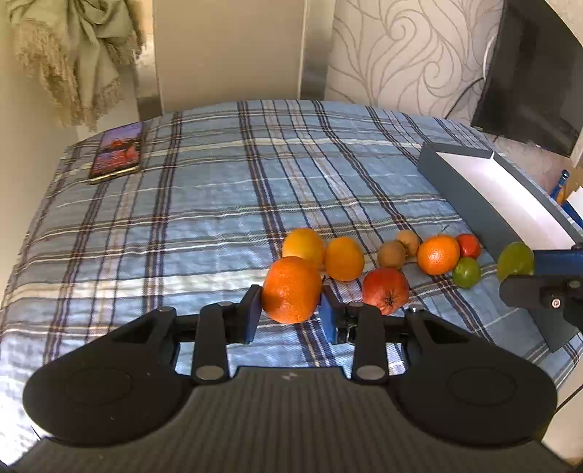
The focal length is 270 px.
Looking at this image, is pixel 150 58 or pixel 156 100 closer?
pixel 150 58

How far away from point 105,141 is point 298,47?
0.387 meters

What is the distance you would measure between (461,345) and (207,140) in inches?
14.52

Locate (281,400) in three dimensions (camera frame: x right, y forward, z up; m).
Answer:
(-0.002, 0.051, -0.038)

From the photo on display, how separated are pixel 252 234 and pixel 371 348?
0.569 ft

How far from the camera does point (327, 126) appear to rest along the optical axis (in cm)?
40.8

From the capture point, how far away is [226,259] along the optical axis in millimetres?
210

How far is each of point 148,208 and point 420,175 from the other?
33.3 centimetres

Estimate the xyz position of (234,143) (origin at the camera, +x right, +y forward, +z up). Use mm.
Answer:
(-76, 347, 113)

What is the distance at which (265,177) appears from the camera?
0.972ft

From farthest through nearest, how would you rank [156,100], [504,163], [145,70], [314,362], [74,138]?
[156,100]
[145,70]
[74,138]
[504,163]
[314,362]

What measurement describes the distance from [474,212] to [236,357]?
268 mm

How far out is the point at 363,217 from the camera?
25.8 cm

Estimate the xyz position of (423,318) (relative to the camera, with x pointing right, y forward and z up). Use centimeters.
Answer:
(4.7, 8.4, -3.2)

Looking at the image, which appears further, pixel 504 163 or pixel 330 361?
pixel 504 163

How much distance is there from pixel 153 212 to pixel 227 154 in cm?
12.7

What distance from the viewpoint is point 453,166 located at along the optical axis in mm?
345

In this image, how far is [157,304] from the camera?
0.173m

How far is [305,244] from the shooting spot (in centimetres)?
19.4

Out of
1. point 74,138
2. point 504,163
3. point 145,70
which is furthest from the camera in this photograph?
point 145,70

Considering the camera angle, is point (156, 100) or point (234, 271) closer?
point (234, 271)

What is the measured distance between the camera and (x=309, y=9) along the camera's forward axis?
38.0 centimetres

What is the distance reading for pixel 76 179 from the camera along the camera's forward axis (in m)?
0.280
